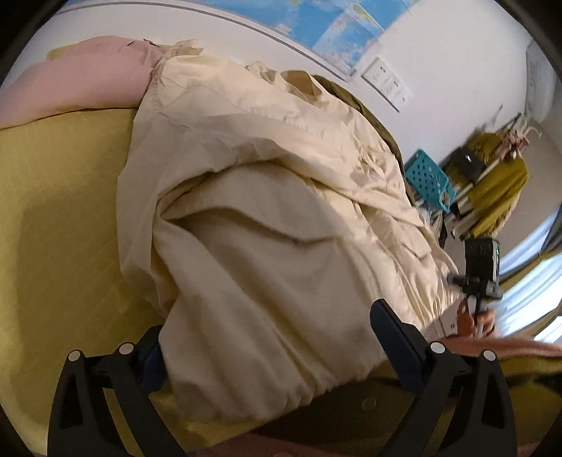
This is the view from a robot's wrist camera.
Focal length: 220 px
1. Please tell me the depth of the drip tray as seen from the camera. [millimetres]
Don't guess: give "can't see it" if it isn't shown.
can't see it
